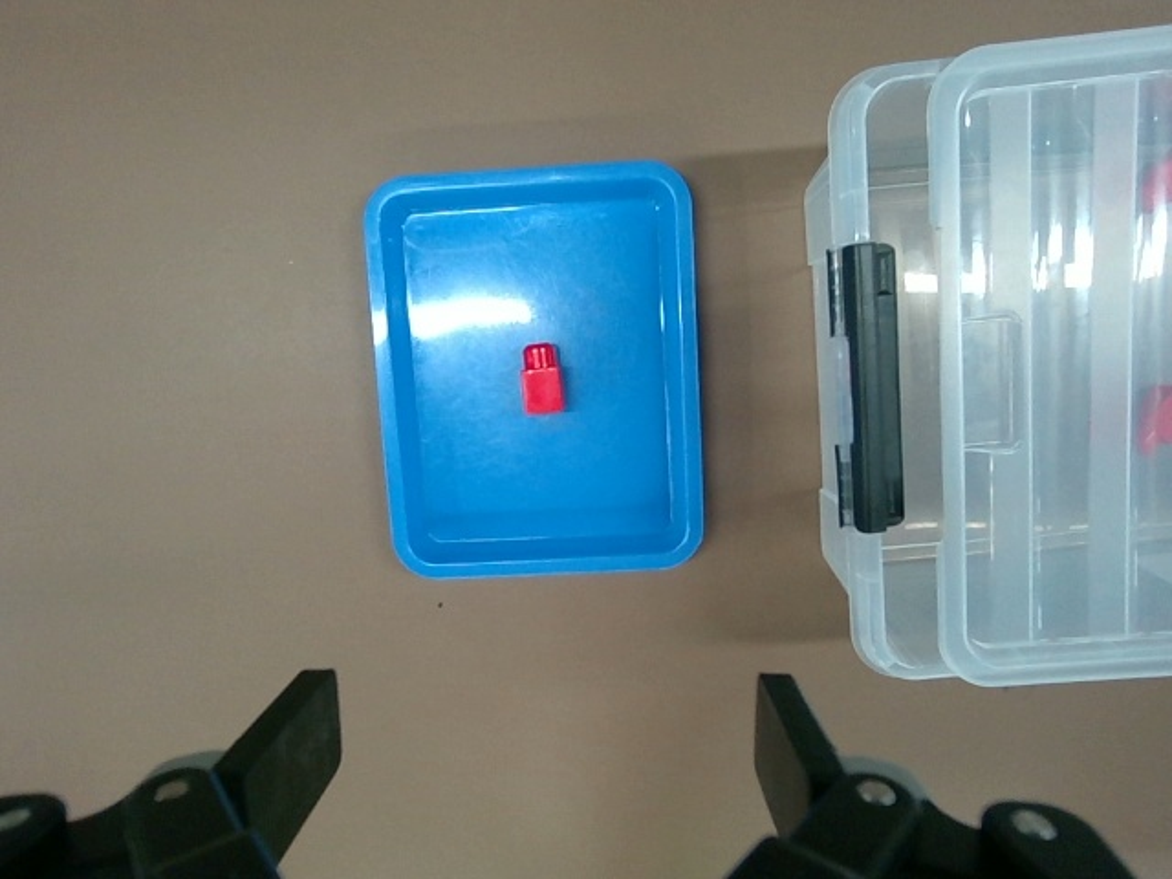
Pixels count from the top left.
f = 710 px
The z-distance from the camera to the blue tray is 59.8 centimetres.
The width across the blue tray works out to 26.4 centimetres.
